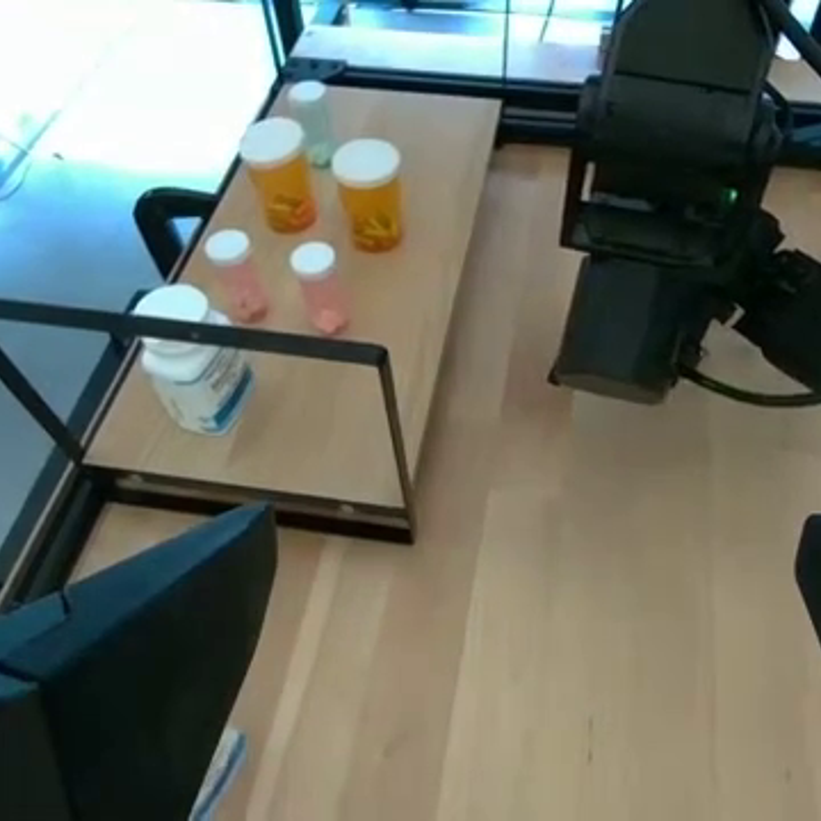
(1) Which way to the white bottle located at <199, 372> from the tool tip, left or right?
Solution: left
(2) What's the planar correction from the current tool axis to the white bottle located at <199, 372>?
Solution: 15.9cm to the left / 5.8cm down
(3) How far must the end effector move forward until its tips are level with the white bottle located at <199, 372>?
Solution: around 28.7cm
